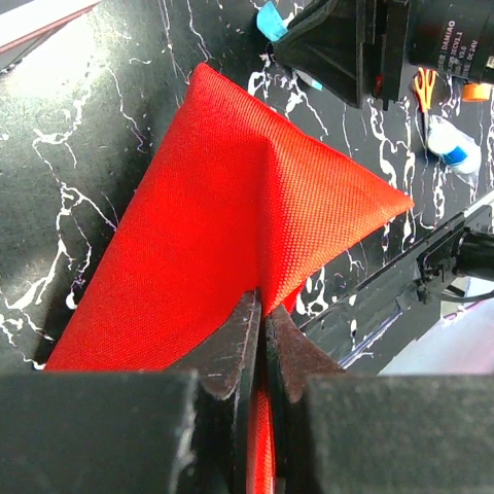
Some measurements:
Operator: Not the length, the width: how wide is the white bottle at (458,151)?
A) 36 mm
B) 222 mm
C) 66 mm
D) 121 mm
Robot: A
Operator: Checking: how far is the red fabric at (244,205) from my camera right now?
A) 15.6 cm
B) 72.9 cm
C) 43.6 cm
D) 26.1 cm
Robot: A
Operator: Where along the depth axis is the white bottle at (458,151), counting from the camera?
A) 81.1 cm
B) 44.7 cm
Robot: B
